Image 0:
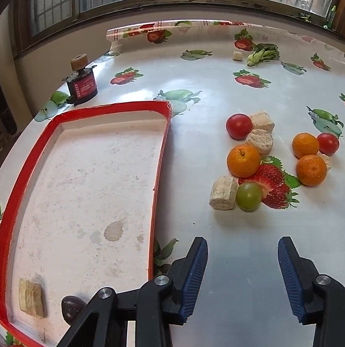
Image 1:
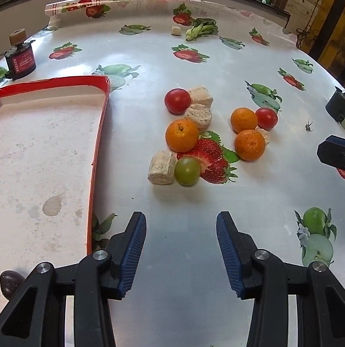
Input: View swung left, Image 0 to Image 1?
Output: No
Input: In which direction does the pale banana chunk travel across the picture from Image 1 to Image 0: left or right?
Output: Right
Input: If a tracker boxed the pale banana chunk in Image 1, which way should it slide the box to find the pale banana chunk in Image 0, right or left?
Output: Right
